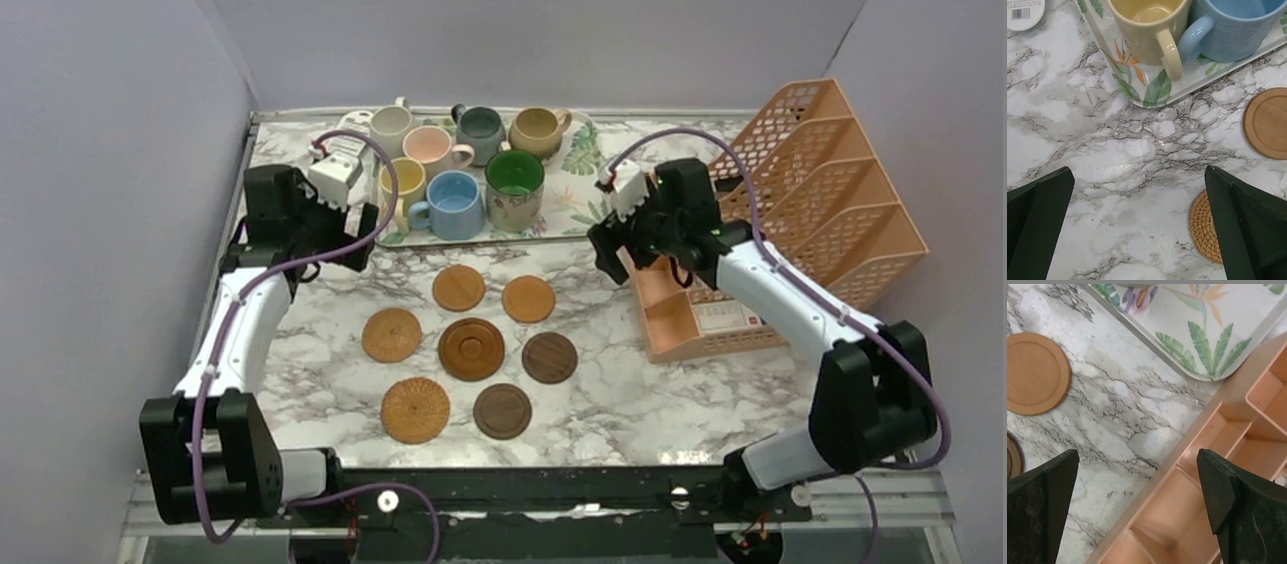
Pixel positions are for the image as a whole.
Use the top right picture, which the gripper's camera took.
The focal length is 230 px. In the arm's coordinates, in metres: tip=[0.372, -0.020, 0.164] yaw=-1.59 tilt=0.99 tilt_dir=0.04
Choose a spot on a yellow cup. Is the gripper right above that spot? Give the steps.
Yellow cup: at (1147, 30)
Going straight down, the gripper lands at: (1153, 170)
Gap right in the picture: about 0.001 m
Gap up in the picture: about 0.131 m
Picture right, in the arm's axes = (cos(yaw), sin(yaw)) = (cos(-1.59), sin(-1.59)) = (-0.019, -1.000)
Picture up, in the arm's axes = (-sin(yaw), cos(yaw)) = (1.000, -0.019)
Move = gap right * picture right + gap up * picture up = 0.001 * (-0.019, -1.000) + 0.131 * (1.000, -0.019) = (0.131, -0.003) m
New position = tip + move = (0.372, -0.020) + (0.131, -0.003) = (0.503, -0.023) m
Length of the move = sqrt(0.131^2 + (-0.003)^2) = 0.131 m
Lined up (within 0.02 m)? 0.131 >= 0.02, so no
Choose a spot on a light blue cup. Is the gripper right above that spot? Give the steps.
Light blue cup: at (1235, 26)
Going straight down, the gripper lands at: (1153, 170)
Gap right in the picture: about 0.084 m
Gap up in the picture: about 0.137 m
Picture right, in the arm's axes = (cos(yaw), sin(yaw)) = (cos(-1.59), sin(-1.59)) = (-0.019, -1.000)
Picture up, in the arm's axes = (-sin(yaw), cos(yaw)) = (1.000, -0.019)
Move = gap right * picture right + gap up * picture up = 0.084 * (-0.019, -1.000) + 0.137 * (1.000, -0.019) = (0.135, -0.087) m
New position = tip + move = (0.372, -0.020) + (0.135, -0.087) = (0.507, -0.107) m
Length of the move = sqrt(0.135^2 + (-0.087)^2) = 0.161 m
Lined up (within 0.02 m)? 0.161 >= 0.02, so no
